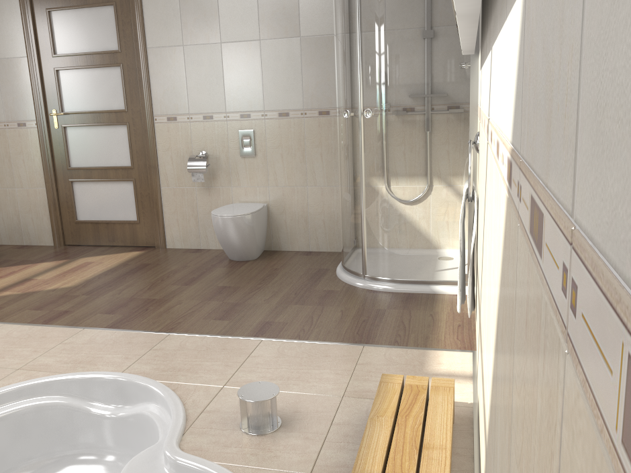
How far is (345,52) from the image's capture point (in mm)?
3457

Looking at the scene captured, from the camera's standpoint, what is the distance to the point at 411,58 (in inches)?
127

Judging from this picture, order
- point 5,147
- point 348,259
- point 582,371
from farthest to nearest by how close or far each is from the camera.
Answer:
point 5,147 → point 348,259 → point 582,371

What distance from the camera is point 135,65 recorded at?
459cm

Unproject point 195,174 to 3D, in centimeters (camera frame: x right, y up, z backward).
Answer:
(-91, 47, -450)

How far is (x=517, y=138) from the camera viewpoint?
0.60m

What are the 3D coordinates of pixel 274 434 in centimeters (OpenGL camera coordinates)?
(-14, -69, -208)

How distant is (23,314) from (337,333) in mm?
1856

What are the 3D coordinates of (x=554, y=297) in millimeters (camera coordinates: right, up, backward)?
(134, -34, -335)

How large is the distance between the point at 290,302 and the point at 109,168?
2285 millimetres

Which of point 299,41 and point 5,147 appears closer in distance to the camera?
point 299,41

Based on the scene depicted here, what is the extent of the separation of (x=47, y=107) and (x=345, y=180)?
275 cm

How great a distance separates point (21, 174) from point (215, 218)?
205 centimetres

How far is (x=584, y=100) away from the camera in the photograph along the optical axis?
0.26 m

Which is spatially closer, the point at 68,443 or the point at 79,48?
the point at 68,443

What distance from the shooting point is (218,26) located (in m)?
4.34

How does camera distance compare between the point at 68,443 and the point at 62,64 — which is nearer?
the point at 68,443

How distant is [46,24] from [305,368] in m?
3.72

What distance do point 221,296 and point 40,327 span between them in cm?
100

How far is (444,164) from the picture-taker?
332 centimetres

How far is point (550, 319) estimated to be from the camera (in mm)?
350

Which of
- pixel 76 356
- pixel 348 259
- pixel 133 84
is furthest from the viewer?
pixel 133 84

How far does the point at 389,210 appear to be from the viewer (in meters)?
3.46
